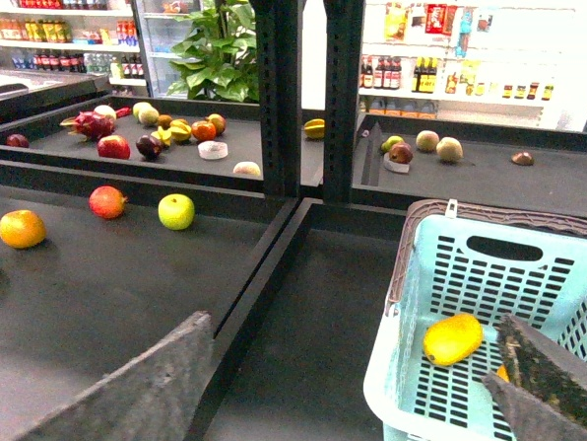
Lateral offset direction of the basket near (381, 368) relative to the TCP: left or right? Return JSON.
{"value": "right"}
How far past the fingertips, in the pointing direction, is the basket near (381, 368)? Report lengths in centimetres. Return JSON.
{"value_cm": 17.5}
Up or down, going by the wrist camera, to point the end effector at the basket near (381, 368)? Return JSON.
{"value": "down"}
